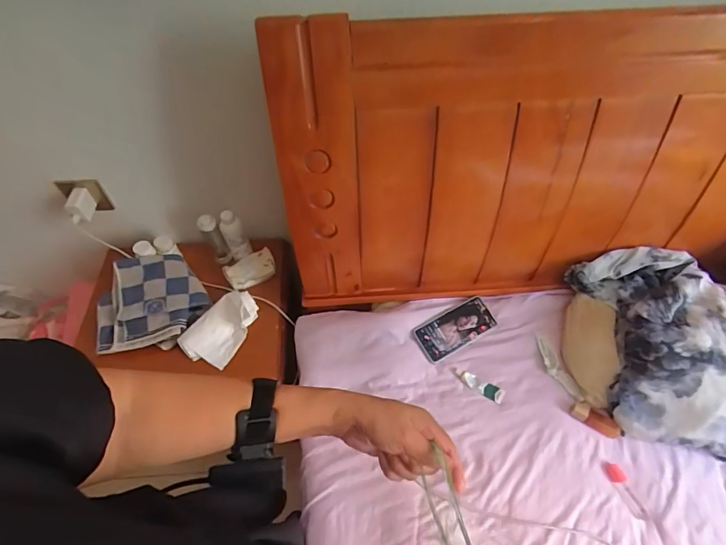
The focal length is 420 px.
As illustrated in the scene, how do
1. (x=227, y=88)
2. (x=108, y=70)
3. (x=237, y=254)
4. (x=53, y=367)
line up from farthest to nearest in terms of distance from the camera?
(x=237, y=254) → (x=108, y=70) → (x=227, y=88) → (x=53, y=367)

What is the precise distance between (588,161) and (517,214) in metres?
0.14

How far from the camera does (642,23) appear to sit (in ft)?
1.84

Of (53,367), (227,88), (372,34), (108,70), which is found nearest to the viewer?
(53,367)

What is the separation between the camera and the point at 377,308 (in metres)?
0.90

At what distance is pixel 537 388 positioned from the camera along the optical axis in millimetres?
784

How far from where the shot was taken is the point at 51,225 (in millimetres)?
1051

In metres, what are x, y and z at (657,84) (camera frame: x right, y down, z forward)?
(0.434, -0.277, 0.615)

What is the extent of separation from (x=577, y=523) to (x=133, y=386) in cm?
68.1

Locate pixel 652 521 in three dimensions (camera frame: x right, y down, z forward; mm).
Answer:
(461, 397, 665)

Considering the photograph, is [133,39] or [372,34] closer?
[372,34]

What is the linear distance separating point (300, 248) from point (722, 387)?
29.01 inches

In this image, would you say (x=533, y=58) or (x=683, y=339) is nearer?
(x=533, y=58)

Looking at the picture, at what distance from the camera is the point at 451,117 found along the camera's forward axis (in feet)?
2.08

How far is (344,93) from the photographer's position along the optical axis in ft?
2.14

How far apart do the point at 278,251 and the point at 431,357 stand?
45.6 centimetres

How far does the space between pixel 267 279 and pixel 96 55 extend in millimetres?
523

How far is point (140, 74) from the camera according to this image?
75.0cm

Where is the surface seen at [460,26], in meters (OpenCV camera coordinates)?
(0.124, -0.313, 0.533)

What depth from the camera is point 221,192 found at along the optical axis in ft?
3.23

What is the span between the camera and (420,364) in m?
0.81

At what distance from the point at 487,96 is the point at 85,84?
0.77m

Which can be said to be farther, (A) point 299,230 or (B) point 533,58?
(A) point 299,230
